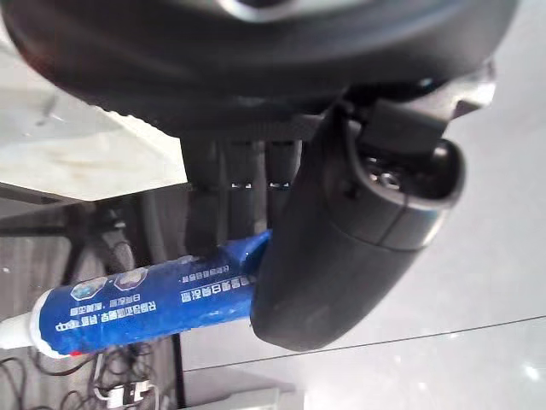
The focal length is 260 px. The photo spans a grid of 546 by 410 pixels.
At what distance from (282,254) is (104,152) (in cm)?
16.2

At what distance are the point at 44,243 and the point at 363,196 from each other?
1133 mm

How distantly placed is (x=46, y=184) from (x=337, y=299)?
0.794 ft

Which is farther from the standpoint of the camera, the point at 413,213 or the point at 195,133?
the point at 195,133

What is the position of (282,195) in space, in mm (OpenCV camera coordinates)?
(5, -9, 126)

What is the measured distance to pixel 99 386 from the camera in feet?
3.160

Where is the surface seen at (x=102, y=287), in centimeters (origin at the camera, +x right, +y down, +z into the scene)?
(-7.7, 3.3, 11.7)

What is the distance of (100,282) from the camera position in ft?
0.391

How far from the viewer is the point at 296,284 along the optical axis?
2.75 inches

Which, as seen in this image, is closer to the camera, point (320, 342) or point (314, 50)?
point (314, 50)

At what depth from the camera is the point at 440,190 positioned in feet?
0.176

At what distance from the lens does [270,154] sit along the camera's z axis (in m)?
0.121

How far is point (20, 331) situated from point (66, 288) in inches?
0.88

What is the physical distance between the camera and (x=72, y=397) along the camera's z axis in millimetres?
852

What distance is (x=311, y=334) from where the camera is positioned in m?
0.080

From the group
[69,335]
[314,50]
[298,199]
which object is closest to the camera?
[314,50]

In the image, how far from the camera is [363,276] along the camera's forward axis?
2.45 inches

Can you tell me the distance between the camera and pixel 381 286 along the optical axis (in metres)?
0.065

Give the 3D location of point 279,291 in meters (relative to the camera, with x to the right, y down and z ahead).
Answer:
(0.002, 0.023, 0.075)

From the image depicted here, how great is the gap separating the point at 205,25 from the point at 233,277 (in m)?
0.090

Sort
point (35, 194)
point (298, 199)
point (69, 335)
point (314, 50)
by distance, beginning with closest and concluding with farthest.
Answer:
point (314, 50), point (298, 199), point (69, 335), point (35, 194)

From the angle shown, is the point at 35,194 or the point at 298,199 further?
the point at 35,194

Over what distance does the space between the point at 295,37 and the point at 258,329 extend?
0.085 metres
